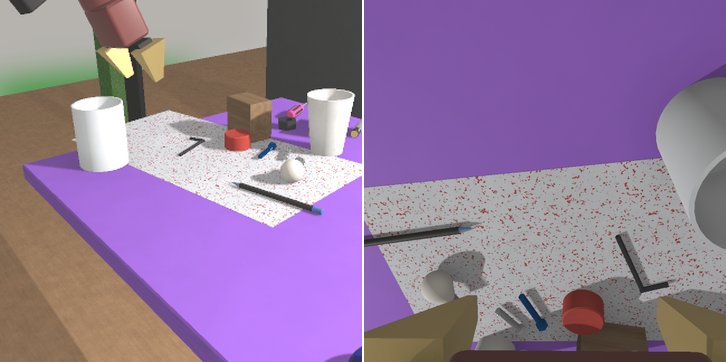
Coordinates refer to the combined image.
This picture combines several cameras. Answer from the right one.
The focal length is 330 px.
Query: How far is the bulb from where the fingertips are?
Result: approx. 23.6cm
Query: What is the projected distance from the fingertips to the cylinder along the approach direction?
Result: approx. 17.6cm
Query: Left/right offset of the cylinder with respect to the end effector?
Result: 2.9cm to the right
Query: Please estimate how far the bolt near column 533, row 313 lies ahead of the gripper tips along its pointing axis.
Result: approx. 20.8cm
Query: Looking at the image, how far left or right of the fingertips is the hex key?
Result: 8.0cm to the right
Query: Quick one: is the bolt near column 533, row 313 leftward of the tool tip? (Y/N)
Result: Y
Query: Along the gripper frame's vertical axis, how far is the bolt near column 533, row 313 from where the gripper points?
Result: 13.1cm down
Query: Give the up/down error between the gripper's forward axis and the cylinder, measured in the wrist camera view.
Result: 10.9cm down
